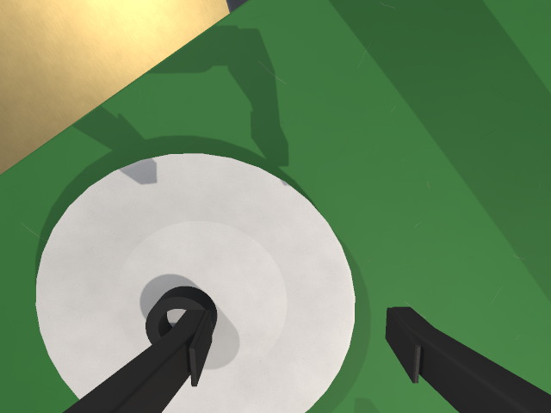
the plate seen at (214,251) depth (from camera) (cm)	23.1
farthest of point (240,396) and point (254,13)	point (240,396)
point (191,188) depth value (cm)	21.4
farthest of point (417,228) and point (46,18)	point (46,18)
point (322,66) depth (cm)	21.4
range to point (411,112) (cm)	22.0
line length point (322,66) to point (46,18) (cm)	109.8
